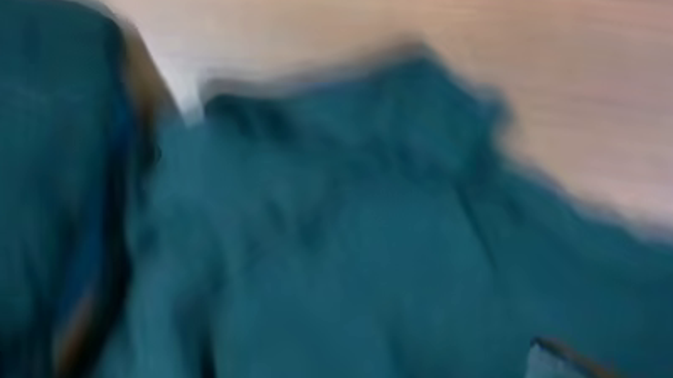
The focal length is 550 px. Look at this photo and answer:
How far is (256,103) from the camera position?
34.9 cm

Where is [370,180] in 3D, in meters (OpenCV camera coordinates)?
(0.019, -0.005, 0.336)

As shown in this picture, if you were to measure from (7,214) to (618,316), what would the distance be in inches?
13.08

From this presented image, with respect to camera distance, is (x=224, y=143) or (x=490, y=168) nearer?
(x=224, y=143)

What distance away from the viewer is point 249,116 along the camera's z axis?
34.0cm

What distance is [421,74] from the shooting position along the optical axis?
357 mm

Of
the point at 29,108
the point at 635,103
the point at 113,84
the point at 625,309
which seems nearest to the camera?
the point at 29,108

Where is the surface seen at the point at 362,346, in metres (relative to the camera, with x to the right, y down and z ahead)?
(0.013, 0.087, 0.307)

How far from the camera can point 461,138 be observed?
1.136 ft

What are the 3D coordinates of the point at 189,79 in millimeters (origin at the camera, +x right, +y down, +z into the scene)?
(-101, -75, 363)

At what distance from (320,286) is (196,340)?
7.5 centimetres

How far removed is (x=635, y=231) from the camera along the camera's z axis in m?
0.340

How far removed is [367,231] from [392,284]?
34 mm

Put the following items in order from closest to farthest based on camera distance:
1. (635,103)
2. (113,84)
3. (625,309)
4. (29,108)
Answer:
(29,108), (113,84), (625,309), (635,103)

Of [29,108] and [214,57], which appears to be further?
[214,57]

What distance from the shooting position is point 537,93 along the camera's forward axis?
361 mm

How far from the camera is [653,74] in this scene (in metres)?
0.365

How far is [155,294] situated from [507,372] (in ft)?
0.645

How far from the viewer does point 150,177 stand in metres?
0.317

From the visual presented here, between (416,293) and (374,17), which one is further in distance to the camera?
(374,17)

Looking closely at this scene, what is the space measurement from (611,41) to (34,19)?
365mm

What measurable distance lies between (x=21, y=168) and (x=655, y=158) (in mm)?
364

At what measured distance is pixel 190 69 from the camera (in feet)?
1.195
